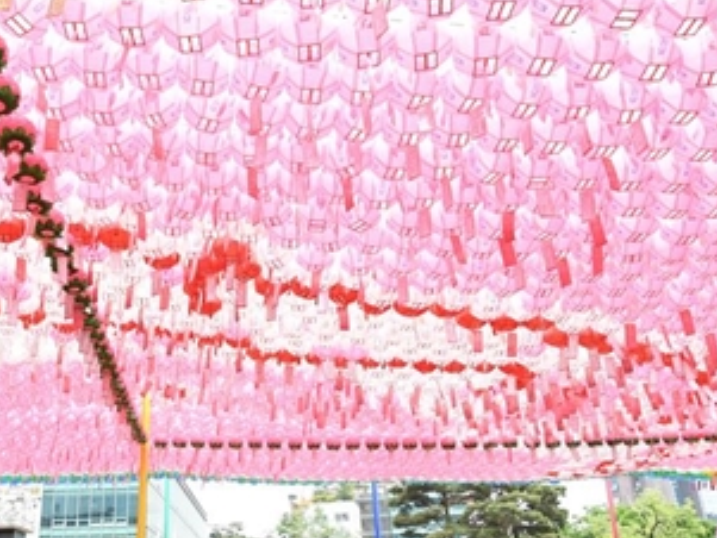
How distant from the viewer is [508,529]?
29768mm

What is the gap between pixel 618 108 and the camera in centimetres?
493

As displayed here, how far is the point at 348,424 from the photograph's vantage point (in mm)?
11671

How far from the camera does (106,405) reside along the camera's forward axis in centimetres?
1046

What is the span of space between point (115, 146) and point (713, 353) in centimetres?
679

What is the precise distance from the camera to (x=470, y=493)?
31367 mm

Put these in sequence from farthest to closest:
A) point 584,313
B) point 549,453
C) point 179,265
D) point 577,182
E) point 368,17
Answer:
point 549,453 → point 584,313 → point 179,265 → point 577,182 → point 368,17

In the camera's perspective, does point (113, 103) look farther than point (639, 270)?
No

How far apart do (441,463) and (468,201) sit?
8177 mm

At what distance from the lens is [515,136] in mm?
4973

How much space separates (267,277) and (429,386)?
423cm

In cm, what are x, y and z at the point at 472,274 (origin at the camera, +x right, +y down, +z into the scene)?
(88, 6, 708)

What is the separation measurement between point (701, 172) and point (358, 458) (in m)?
8.12

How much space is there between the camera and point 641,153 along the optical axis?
5.16 meters

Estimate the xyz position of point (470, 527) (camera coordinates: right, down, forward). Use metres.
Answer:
(3.73, 8.89, 30.01)

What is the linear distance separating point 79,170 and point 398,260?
103 inches

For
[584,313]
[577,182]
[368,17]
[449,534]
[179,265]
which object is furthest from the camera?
[449,534]

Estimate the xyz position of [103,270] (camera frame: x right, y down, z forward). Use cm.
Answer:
(-211, 1, 689)

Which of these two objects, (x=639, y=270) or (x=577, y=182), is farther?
(x=639, y=270)

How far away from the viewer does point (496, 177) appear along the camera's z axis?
17.7 feet

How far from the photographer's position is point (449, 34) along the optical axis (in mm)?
4359

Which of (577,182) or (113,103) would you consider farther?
(577,182)

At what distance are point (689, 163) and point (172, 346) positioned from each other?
17.1 feet
